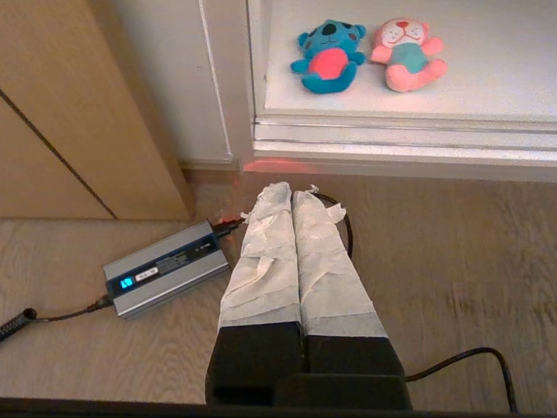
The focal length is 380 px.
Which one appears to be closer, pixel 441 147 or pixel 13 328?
pixel 13 328

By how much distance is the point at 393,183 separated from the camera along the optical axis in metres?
0.850

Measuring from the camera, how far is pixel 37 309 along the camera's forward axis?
2.349 ft

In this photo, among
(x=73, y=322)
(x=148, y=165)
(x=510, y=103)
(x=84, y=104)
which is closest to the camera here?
(x=84, y=104)

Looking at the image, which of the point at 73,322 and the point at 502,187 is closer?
the point at 73,322

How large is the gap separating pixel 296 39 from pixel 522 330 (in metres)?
0.772

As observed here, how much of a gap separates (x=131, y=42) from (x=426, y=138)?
0.597 m

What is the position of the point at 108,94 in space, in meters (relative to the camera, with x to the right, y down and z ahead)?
(-0.204, -0.138, 0.440)

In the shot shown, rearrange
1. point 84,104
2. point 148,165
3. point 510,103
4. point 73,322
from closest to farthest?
1. point 84,104
2. point 148,165
3. point 73,322
4. point 510,103

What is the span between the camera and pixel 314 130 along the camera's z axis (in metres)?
0.818

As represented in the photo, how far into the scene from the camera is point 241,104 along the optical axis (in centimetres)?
65.4

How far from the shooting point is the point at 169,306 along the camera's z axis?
72.2 cm

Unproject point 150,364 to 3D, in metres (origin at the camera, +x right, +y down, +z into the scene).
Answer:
(-0.237, 0.286, 0.676)

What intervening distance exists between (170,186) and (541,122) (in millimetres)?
771

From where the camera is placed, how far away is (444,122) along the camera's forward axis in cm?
82.8

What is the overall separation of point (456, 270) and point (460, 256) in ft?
0.103

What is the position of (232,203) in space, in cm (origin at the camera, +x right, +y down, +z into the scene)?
(-10.3, -1.3, 82.1)

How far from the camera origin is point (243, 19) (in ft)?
1.671

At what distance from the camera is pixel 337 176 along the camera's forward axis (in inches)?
33.62

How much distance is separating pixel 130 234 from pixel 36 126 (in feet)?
1.114

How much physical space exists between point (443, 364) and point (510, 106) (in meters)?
0.554

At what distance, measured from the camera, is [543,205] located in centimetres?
83.5
